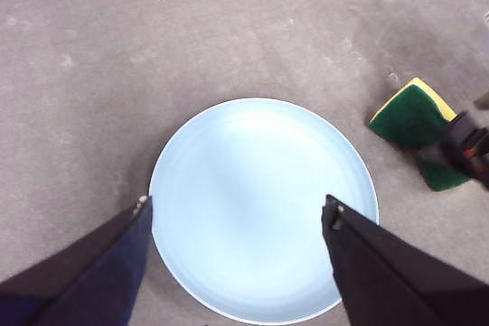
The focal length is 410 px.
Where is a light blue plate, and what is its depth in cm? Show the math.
Location: (244, 176)
Edge pixels: (212, 308), (304, 109)
Apparent span = √((304 - 212)² + (308 - 109)²) = 219 px
True span ≈ 20.0 cm
Distance from the camera = focal length · true span / apparent span = 410 · 20.0 / 219 = 37.4 cm
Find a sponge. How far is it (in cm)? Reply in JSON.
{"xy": [413, 117], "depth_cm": 38.8}
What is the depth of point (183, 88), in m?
0.434
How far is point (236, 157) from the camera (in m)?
0.397
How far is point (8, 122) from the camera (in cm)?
39.2
